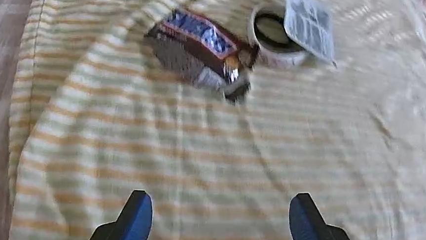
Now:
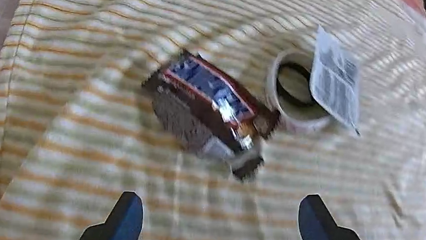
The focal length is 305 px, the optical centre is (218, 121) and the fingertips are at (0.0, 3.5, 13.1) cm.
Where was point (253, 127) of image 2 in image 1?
[239, 61]
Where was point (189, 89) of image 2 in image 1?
[182, 34]
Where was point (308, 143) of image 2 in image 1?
[289, 75]
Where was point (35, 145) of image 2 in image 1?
[59, 87]
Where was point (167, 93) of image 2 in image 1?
[164, 39]
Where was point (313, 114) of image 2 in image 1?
[290, 50]
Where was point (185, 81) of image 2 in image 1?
[178, 28]
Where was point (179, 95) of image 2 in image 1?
[174, 39]
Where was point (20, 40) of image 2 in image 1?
[40, 17]
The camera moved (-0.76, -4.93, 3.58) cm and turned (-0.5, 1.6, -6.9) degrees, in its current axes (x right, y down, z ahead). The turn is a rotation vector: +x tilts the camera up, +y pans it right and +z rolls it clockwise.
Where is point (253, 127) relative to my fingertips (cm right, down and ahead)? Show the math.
Match in image 1: (239, 61)
Lens distortion: small
Without the rotation = (239, 61) rotated by (0.5, -1.6, 6.9) degrees = (238, 61)
Shift in y = 61 − 127 = -66 px
Pixels from centre = 61 − 121 = -60 px
Depth = (focal length × move down − pixels from centre × move ahead) / shift = (305 × (-4.93) − (-60) × 3.58) / (-66) = (-1503.65 − (-214.8)) / (-66) = -1288.85 / (-66) = 19.5 cm
Right of the camera = (x − centre x) × depth / focal length = (253 − 218) × 19.5 / 305 = 2.2 cm
Down from the camera = (y − centre y) × depth / focal length = (127 − 121) × 19.5 / 305 = 0.4 cm
Offset = (right, down, depth) − fingertips = (2.2, 0.4, 19.5) − (0.0, 3.5, 13.1) = (2.2, -3.1, 6.4) cm
Would the fingertips close on that exact spot? no
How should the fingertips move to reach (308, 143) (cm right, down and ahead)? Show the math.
Match in image 1: (289, 75)
Lens distortion: small
Without the rotation = (289, 75) rotated by (0.5, -1.6, 6.9) degrees = (285, 81)
Shift in y = 81 − 143 = -62 px
Pixels from centre = 81 − 121 = -40 px
Depth = (focal length × move down − pixels from centre × move ahead) / shift = (305 × (-4.93) − (-40) × 3.58) / (-62) = (-1503.65 − (-143.2)) / (-62) = -1360.45 / (-62) = 21.9 cm
Right of the camera ≈ 6.7 cm
Down from the camera ≈ 1.7 cm
Offset = (right, down, depth) − fingertips = (6.7, 1.7, 21.9) − (0.0, 3.5, 13.1) = (6.7, -1.8, 8.8) cm
Would the fingertips close on that exact spot? no
